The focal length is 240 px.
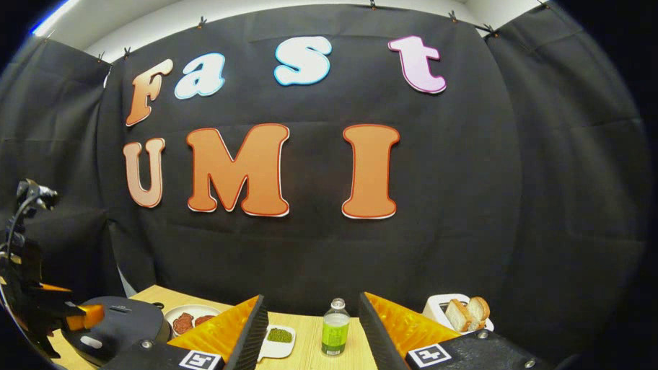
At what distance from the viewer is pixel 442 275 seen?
0.66 metres

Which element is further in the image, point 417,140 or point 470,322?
point 417,140

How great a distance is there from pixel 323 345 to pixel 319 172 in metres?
0.53

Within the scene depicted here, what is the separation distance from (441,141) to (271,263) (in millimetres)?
703

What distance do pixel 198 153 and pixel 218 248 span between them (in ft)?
1.21

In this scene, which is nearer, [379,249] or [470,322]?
[470,322]

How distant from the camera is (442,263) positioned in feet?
2.16

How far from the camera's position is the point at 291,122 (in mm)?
681

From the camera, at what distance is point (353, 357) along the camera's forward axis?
42.2 centimetres

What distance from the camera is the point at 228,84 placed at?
666mm

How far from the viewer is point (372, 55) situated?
685 mm

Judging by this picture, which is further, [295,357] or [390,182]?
[390,182]

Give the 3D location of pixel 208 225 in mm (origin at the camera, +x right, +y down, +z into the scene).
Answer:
(-398, 151, 684)

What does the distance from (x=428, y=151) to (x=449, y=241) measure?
1.091ft

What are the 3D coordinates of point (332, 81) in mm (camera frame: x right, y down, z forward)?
(18, -380, 682)

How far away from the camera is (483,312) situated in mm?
325

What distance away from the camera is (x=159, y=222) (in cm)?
66.2
